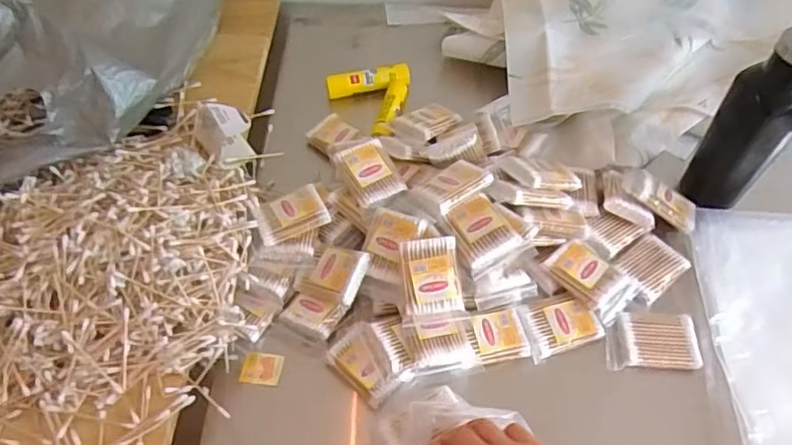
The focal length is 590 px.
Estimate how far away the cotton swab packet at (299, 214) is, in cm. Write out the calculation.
Edges: (258, 230), (324, 202)
Physical size ≈ 7.6 cm
Apparent size = √((324 - 258)² + (230 - 202)²) = 72 px
Distance from the camera = focal length · physical size / apparent size = 590 · 7.6 / 72 = 62.3 cm
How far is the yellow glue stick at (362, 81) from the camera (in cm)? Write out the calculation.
Edges: (326, 88), (410, 71)
Physical size ≈ 11.4 cm
Apparent size = √((410 - 326)² + (88 - 71)²) = 86 px
Distance from the camera = focal length · physical size / apparent size = 590 · 11.4 / 86 = 78.2 cm
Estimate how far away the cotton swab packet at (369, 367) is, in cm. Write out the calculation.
Edges: (341, 376), (400, 318)
Physical size ≈ 8.1 cm
Apparent size = √((400 - 341)² + (376 - 318)²) = 83 px
Distance from the camera = focal length · physical size / apparent size = 590 · 8.1 / 83 = 57.6 cm
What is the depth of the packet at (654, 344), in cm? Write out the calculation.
Edges: (606, 341), (697, 341)
Physical size ≈ 9.2 cm
Apparent size = 697 - 606 = 91 px
Distance from the camera = focal length · physical size / apparent size = 590 · 9.2 / 91 = 59.6 cm
